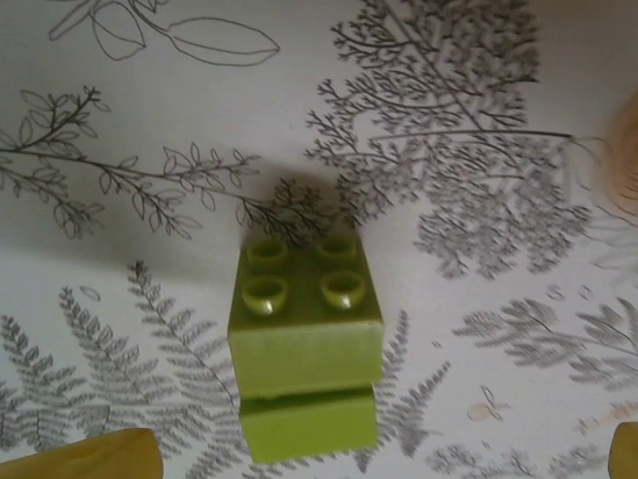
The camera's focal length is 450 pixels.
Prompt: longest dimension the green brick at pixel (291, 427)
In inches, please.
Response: 1.2

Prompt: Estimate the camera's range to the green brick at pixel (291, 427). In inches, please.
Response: 4.2

